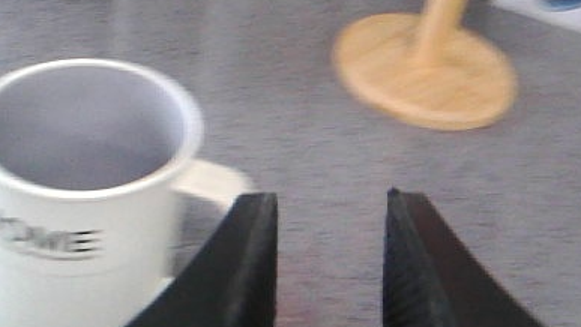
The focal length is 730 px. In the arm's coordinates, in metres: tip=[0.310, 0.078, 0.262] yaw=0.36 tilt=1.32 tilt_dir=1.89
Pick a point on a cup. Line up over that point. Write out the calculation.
Cup: at (81, 198)
Going straight down, the gripper lands: below the image
Gap right in the image ≈ -0.075 m
Gap up in the image ≈ 0.103 m
Image right, in the arm's axes = (cos(yaw), sin(yaw)) = (cos(0.36), sin(0.36)) = (0.936, 0.352)
Image up, in the arm's axes = (-sin(yaw), cos(yaw)) = (-0.352, 0.936)
Move = gap right * image right + gap up * image up = -0.075 * (0.936, 0.352) + 0.103 * (-0.352, 0.936) = (-0.106, 0.070) m
New position = tip + move = (0.310, 0.078) + (-0.106, 0.070) = (0.204, 0.148) m
Length of the move = sqrt((-0.106)^2 + 0.070^2) = 0.127 m
Already lined up (within 0.02 m)? 0.127 >= 0.02, so no
